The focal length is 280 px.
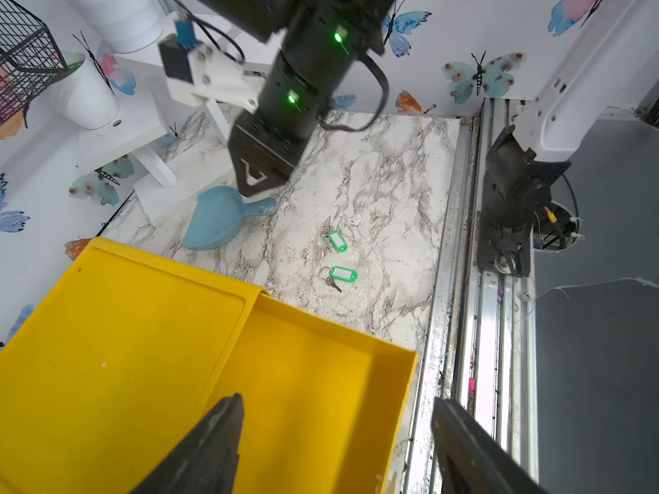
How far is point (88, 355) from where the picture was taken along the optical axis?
223mm

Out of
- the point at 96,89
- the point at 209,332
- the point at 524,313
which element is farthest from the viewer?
the point at 96,89

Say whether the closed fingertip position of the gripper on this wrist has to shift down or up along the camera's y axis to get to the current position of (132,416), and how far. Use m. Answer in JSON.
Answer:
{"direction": "down", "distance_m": 0.060}

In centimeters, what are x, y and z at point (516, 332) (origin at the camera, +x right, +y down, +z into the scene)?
(26.1, 11.1, 37.9)

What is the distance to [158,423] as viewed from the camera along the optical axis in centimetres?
19.0

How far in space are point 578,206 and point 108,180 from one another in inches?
37.05

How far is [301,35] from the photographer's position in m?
0.196

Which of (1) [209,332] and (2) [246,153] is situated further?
(2) [246,153]

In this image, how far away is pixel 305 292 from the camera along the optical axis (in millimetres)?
462

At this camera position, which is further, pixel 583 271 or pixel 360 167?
pixel 360 167

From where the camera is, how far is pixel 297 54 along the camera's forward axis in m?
0.203

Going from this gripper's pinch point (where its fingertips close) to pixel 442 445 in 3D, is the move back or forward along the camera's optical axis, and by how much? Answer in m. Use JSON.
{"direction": "back", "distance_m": 0.018}

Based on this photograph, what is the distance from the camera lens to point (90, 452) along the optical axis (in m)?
0.187

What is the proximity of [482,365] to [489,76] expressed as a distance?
562 millimetres

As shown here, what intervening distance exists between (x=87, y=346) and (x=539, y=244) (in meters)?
0.576

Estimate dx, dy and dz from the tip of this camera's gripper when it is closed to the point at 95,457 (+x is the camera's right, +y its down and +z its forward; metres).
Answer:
(-0.158, 0.080, 0.091)

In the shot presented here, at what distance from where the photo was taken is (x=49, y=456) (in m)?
0.190

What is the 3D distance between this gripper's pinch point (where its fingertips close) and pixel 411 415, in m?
0.322

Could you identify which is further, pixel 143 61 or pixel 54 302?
pixel 143 61

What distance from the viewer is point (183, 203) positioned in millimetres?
604

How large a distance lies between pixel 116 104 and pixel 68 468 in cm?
56.1

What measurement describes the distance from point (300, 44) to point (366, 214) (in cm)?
34.4

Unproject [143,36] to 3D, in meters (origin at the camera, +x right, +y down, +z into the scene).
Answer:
(-0.309, -0.328, 0.473)

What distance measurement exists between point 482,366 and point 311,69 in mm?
385

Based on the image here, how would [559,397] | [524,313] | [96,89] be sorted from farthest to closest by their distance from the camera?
[96,89] → [524,313] → [559,397]

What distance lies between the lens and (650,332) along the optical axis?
1.157 feet

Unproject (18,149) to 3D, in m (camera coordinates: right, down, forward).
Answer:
(-0.543, -0.160, 0.498)
